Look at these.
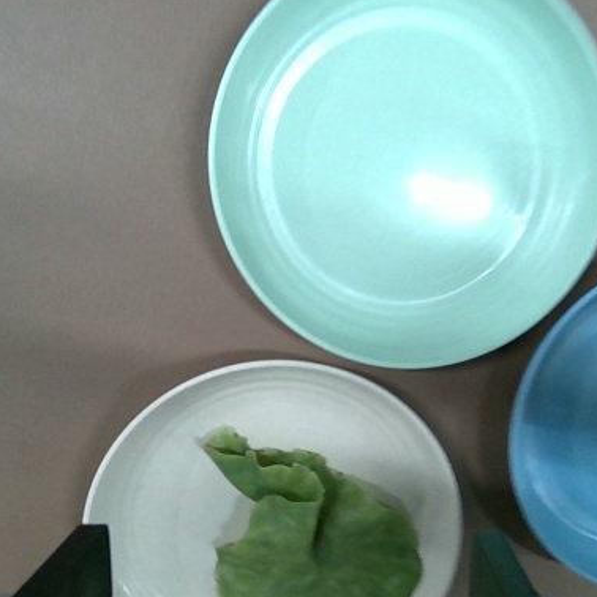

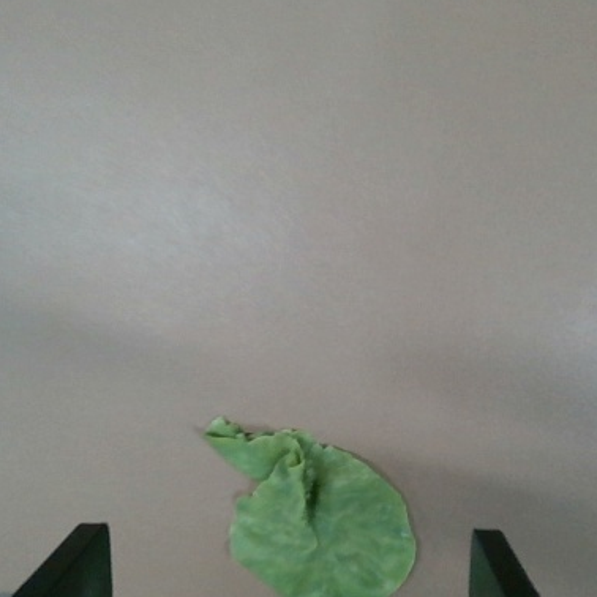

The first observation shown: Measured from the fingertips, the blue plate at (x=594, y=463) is 0.239 m away.
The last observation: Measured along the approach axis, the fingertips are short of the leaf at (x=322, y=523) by 0.205 m.
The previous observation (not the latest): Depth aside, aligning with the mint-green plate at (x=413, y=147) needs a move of 0.051 m to the right and 0.139 m up.
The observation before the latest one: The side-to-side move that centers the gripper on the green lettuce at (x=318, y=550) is 0.003 m to the right.
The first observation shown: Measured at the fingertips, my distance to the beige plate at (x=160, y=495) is 0.183 m.
